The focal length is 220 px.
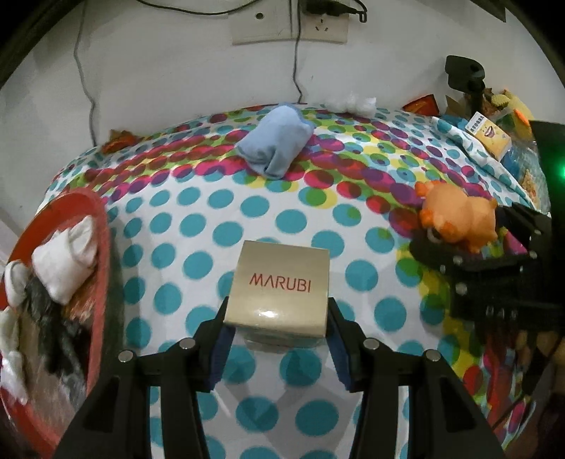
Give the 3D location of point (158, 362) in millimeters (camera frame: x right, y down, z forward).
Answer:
(-46, 46, 65)

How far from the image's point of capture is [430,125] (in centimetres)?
27.5

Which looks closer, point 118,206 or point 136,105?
point 118,206

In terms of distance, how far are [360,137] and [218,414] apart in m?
0.308

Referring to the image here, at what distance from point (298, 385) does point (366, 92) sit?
40.9cm

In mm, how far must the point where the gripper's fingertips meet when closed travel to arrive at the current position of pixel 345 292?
44

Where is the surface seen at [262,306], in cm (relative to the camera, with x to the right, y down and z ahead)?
(-0.7, 2.7, 8.9)

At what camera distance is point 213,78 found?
0.244 m

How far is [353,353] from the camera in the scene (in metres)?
0.069

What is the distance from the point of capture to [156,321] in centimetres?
12.8

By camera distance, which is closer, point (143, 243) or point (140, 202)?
point (143, 243)

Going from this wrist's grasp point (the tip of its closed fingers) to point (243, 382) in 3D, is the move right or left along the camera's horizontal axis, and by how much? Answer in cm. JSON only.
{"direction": "left", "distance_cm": 2.1}

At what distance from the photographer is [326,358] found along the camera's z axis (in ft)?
0.371

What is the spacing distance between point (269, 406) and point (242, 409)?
0.054 feet

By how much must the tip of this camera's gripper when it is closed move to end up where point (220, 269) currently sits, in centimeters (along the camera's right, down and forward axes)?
(-4.1, -1.6, 1.8)

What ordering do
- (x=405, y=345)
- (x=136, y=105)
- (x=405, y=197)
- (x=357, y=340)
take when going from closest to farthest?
(x=357, y=340) → (x=405, y=345) → (x=405, y=197) → (x=136, y=105)

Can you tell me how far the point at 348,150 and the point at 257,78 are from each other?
185 millimetres

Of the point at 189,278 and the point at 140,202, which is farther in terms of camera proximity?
the point at 140,202

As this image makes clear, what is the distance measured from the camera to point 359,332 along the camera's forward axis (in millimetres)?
81

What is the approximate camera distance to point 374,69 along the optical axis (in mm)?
245

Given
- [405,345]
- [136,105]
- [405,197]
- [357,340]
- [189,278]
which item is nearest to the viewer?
[357,340]

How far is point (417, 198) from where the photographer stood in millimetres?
178

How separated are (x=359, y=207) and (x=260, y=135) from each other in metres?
0.108

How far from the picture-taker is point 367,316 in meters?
0.125

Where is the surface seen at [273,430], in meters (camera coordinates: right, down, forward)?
(-0.003, 0.106, 0.090)

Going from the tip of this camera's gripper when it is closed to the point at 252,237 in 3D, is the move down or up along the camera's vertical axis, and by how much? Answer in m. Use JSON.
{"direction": "up", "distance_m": 0.040}

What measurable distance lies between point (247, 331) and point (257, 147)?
0.149 metres
